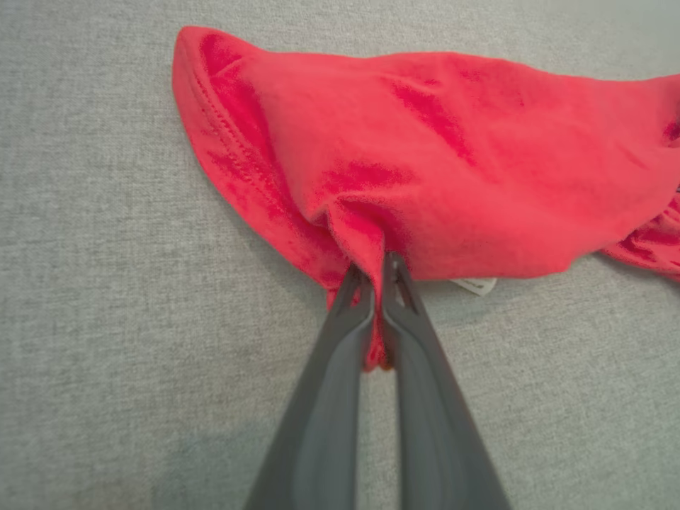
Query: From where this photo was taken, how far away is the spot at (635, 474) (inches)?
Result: 5.4 in
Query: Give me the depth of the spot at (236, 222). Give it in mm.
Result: 132 mm
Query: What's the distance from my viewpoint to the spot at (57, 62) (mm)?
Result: 141 mm
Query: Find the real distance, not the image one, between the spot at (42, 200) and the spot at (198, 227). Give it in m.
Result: 0.051 m
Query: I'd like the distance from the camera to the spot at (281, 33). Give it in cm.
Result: 17.4 cm
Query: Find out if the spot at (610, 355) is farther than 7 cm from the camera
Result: Yes
